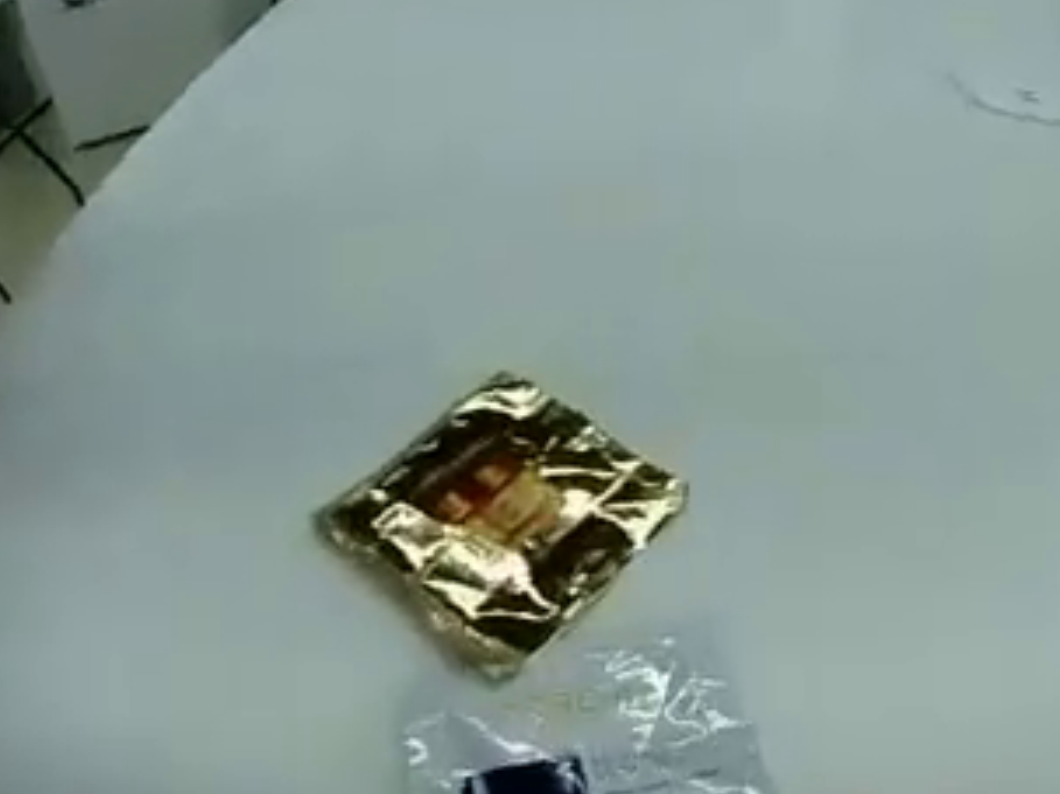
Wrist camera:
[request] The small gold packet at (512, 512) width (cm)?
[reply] approximately 5.8 centimetres
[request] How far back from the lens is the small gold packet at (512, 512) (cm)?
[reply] approximately 16.5 centimetres
